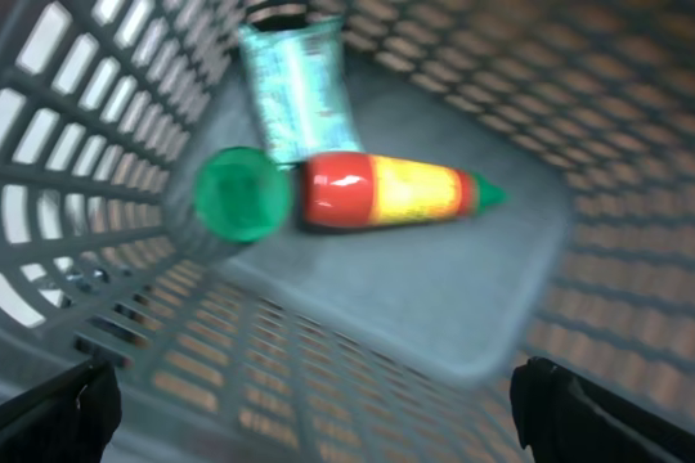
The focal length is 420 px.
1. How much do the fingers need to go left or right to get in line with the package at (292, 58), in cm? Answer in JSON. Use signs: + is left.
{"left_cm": 2.3}
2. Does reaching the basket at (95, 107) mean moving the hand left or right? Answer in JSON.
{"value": "left"}
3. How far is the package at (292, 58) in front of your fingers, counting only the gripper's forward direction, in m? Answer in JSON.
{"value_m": 0.291}
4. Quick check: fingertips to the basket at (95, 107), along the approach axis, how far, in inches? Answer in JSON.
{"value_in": 5.6}
